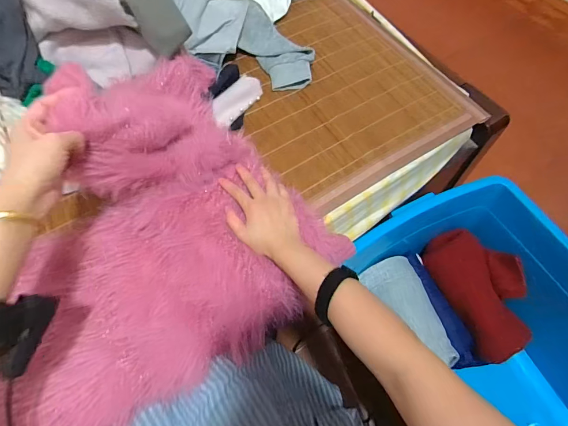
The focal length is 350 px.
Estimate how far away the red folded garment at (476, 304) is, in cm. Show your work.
Edges: (450, 230), (522, 350)
Real size: about 34.0 cm
Size in pixels = sqrt((522 - 450)^2 + (350 - 230)^2) = 140 px
Depth = focal length * real size / size in pixels = 350 * 34.0 / 140 = 85.0 cm
